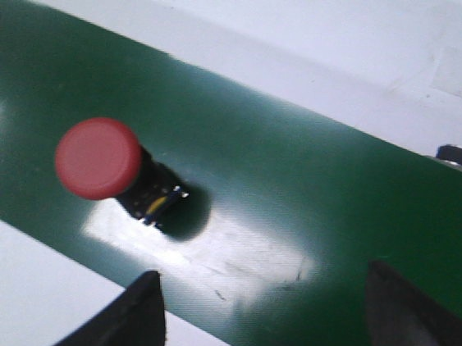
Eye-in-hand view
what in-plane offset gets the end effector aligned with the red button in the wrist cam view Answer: 7.1 cm to the left and 2.4 cm up should do it.
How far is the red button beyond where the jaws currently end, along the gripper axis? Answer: That'd be 6.4 cm.
